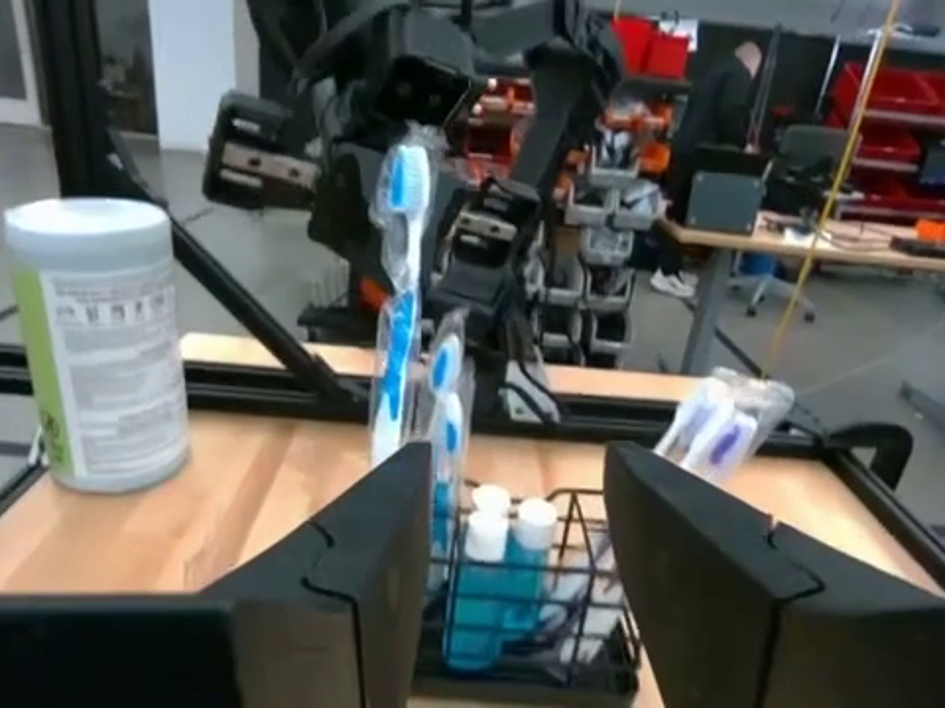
1. Give the coordinates of the small blue bottle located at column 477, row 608 relative to where the fingertips meet when the gripper is closed, in mm, camera axes x right, y down, z forward.
[1, 117, 233]
